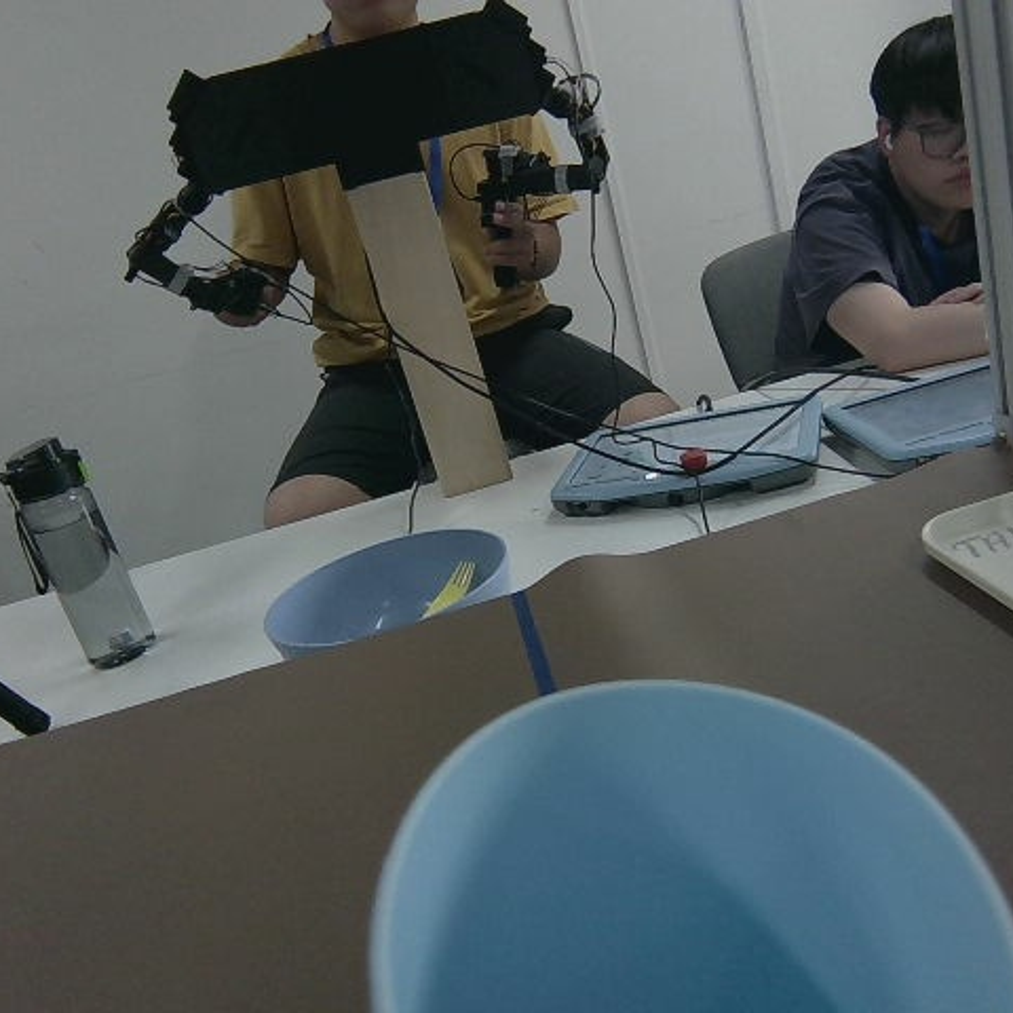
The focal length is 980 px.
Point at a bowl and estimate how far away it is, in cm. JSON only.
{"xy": [376, 589], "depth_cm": 84.7}
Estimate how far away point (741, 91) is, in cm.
247.1
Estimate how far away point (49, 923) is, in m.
0.461
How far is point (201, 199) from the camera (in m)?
1.171
